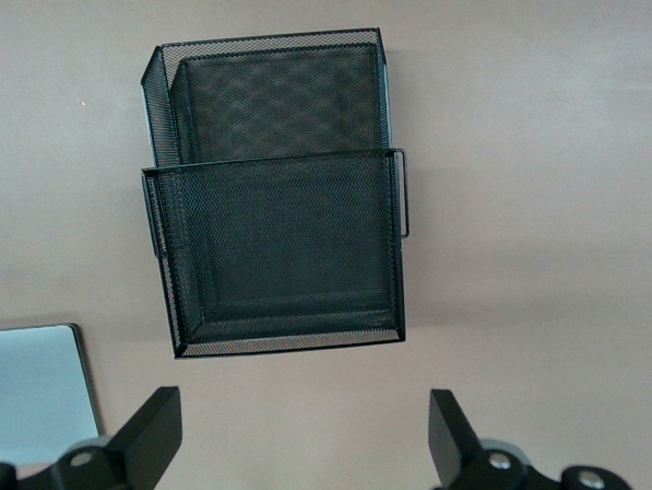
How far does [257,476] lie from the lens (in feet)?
2.13

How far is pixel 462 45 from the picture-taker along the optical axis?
0.52m

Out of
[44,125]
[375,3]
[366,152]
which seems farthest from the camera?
[44,125]

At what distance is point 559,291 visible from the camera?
1.904 feet

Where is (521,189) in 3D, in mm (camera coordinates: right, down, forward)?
(260, -74, 554)

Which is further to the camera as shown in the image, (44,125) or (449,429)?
(44,125)

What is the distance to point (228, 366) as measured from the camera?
0.61 m

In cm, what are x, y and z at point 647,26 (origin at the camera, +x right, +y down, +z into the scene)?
(39.9, -27.1, 51.2)

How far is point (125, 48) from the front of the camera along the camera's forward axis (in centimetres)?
53.3

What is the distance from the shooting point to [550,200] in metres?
0.56

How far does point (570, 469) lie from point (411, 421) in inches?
22.46

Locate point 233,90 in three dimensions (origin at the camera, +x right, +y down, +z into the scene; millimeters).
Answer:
(-118, -196, 539)

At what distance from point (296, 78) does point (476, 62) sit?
228 mm

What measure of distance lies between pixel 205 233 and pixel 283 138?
0.532 feet

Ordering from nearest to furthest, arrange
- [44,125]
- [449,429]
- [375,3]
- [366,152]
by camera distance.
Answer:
[449,429] → [366,152] → [375,3] → [44,125]

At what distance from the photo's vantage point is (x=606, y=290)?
578 millimetres

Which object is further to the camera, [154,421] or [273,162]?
[273,162]

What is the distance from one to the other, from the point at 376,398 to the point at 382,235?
0.24 m

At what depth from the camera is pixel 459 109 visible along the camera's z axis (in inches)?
21.14

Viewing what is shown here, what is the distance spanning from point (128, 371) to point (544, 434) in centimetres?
62.7

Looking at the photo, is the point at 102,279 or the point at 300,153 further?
the point at 102,279

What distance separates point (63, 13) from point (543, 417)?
2.795ft

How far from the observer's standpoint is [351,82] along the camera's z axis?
0.53m
